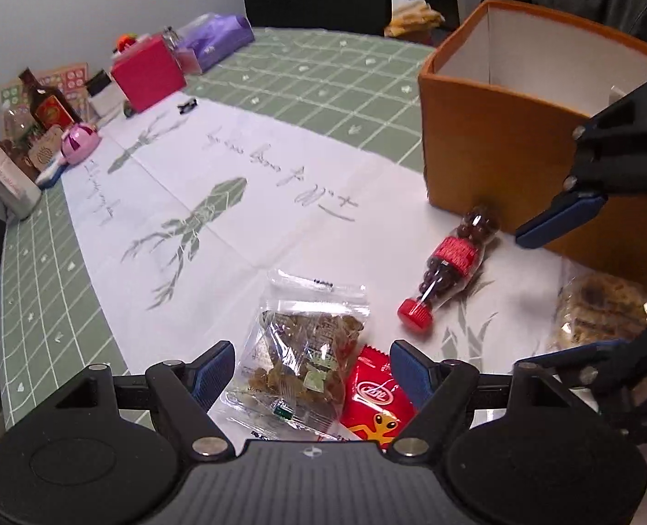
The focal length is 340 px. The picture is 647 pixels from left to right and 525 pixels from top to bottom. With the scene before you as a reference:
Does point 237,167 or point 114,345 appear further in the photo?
point 237,167

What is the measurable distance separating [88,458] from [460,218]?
259 mm

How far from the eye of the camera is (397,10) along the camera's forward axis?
80.0 centimetres

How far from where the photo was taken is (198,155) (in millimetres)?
391

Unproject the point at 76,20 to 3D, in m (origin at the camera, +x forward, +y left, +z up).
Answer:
(0.514, 0.605, 0.609)

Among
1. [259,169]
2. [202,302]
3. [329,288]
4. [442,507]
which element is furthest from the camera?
[259,169]

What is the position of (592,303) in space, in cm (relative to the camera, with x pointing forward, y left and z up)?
(16.0, -16.4, -2.4)

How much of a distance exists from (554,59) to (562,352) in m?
0.316

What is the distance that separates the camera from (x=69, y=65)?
1.883ft

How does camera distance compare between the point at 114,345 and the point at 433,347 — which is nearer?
the point at 433,347

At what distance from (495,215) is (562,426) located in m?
0.191

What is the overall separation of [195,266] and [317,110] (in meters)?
0.231

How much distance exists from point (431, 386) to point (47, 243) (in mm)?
566

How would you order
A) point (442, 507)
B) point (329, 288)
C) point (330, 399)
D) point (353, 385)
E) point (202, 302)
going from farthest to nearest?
point (202, 302) > point (329, 288) > point (353, 385) > point (330, 399) > point (442, 507)

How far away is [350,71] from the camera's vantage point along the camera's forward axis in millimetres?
417

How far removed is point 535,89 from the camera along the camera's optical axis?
291 mm

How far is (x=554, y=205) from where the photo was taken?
0.136 metres

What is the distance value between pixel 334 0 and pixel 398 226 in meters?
0.603

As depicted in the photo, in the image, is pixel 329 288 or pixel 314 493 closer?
pixel 314 493

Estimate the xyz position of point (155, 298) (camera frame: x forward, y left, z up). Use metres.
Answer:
(0.280, 0.150, -0.032)

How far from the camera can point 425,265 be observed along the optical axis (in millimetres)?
232

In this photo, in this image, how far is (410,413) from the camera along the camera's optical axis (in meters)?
0.171

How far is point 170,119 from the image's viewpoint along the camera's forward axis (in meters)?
0.488
